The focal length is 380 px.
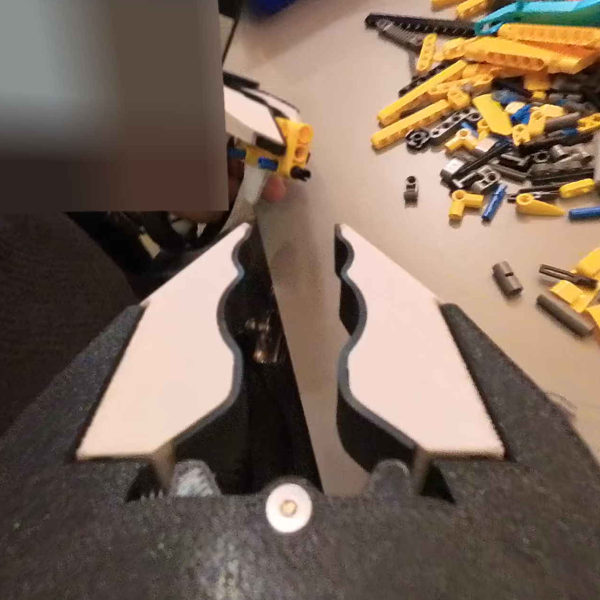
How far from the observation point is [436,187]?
0.230 m

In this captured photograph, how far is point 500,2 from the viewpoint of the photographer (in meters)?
0.255

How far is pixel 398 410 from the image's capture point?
0.236 ft

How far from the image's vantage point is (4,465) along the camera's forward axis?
0.208 feet

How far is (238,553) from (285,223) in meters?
0.225

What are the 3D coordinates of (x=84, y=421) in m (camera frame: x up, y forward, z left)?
(-0.021, 0.070, 0.038)

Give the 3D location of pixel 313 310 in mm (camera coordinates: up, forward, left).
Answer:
(-4, 225, -8)

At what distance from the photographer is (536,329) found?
181 millimetres

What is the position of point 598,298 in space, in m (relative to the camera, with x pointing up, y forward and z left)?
(0.003, 0.175, -0.136)

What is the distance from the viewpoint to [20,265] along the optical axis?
21.6 centimetres

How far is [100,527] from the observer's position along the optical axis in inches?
2.11

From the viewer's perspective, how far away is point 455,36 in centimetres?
27.7

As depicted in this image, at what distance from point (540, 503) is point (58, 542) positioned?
0.224 feet

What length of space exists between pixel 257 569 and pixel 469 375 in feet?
0.169

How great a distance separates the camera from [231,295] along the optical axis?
0.099 metres

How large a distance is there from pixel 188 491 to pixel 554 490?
55 millimetres
